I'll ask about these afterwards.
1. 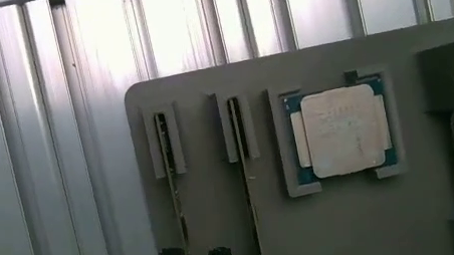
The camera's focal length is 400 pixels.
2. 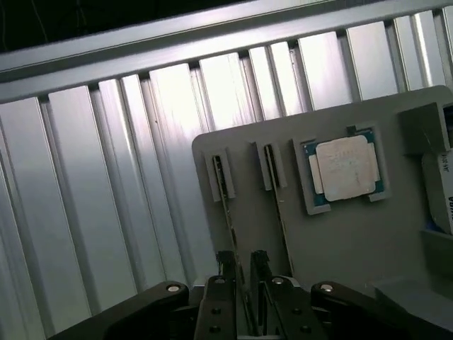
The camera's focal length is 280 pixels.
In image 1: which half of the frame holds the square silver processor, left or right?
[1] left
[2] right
2

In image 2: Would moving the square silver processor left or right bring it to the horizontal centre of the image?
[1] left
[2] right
1

